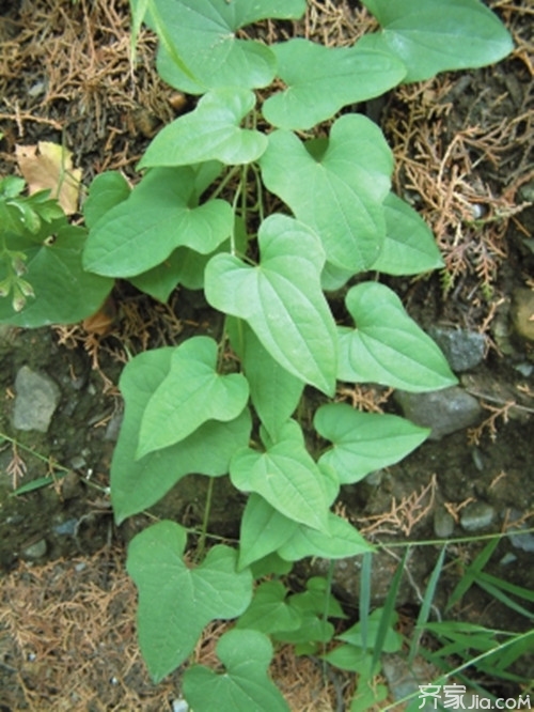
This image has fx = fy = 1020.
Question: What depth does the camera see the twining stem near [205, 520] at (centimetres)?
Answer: 51.9

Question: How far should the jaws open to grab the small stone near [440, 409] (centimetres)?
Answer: 2.8

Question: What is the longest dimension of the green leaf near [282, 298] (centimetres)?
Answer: 7.9

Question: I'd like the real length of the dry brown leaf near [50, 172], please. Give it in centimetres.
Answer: 4.6

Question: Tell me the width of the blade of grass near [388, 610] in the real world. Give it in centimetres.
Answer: 0.6

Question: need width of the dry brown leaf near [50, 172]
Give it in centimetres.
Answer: 3.0

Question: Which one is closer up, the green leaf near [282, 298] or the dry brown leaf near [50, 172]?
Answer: green leaf

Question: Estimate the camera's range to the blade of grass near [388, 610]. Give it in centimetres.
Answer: 53.0

